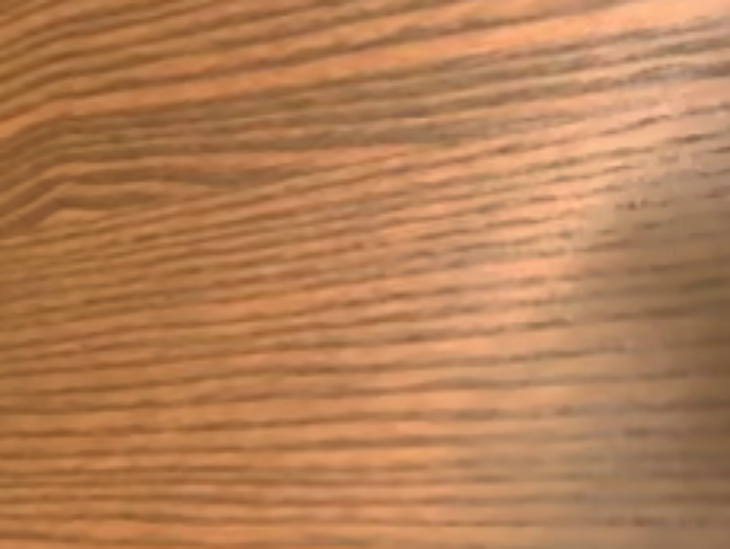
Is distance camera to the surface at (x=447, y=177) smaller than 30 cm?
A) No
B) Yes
B)
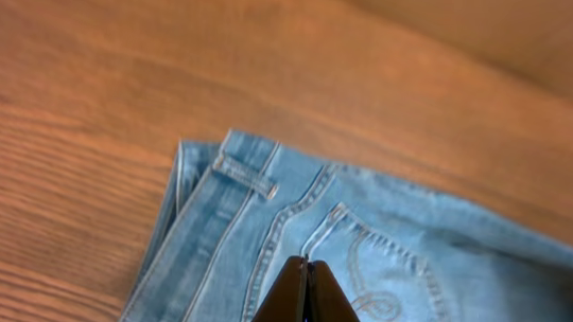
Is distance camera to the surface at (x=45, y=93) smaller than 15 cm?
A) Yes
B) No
B)
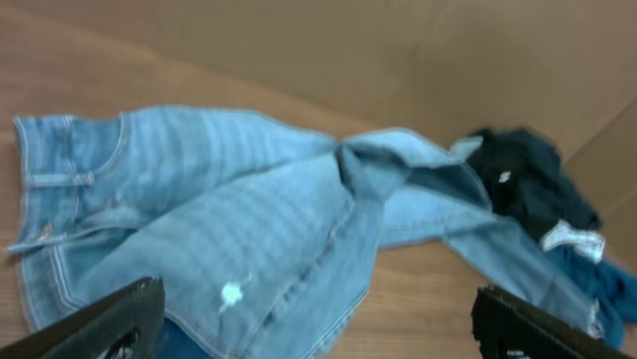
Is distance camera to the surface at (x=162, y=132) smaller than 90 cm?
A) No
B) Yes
B)
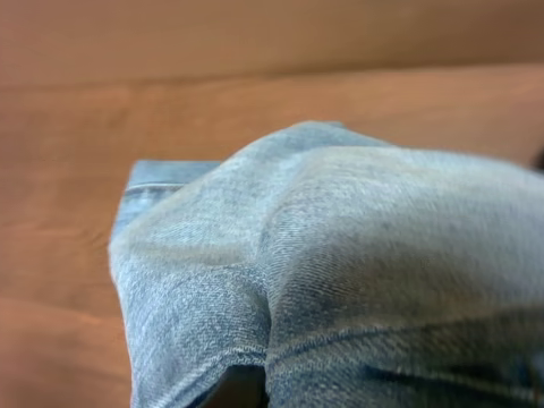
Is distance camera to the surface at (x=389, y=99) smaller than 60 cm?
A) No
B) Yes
B)
